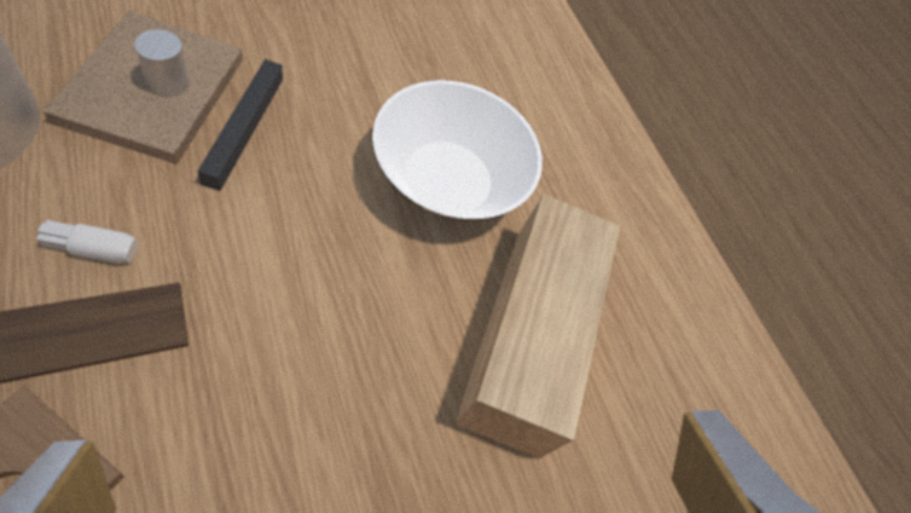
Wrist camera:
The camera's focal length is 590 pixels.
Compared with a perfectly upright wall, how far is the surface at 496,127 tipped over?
34°
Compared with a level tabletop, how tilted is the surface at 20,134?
90°
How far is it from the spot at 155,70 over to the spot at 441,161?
17.7 centimeters
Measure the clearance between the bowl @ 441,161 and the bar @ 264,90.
7.6 centimeters
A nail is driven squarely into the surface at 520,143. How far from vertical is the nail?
57°
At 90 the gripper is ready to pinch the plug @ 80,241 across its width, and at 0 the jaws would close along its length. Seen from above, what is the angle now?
10°
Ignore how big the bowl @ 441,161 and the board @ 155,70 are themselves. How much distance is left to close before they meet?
10.6 centimeters
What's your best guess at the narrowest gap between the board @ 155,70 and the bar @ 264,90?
1.8 centimeters
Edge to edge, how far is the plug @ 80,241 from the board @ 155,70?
5.6 centimeters
